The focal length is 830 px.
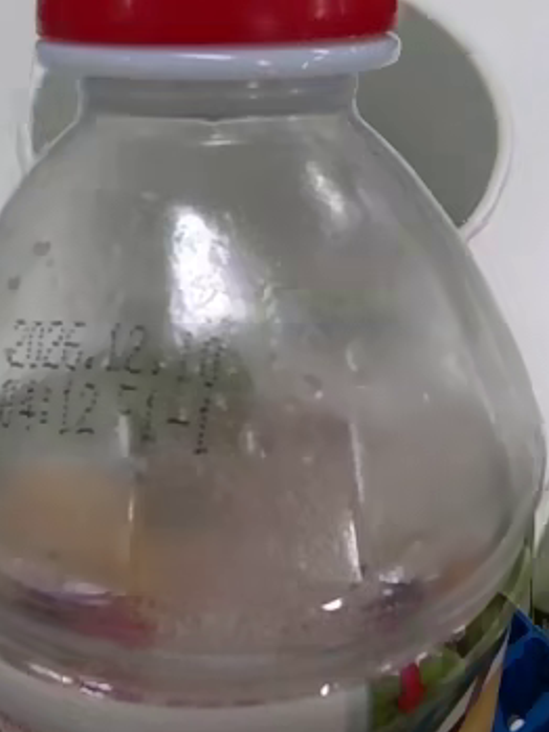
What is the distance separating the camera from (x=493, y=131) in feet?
1.139

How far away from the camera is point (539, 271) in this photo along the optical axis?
586 mm

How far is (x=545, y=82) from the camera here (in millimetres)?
674

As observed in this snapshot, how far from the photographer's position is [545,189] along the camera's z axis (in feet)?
2.038

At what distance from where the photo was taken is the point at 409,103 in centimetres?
40.7

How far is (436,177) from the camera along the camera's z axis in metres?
0.405

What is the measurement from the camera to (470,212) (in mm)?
339
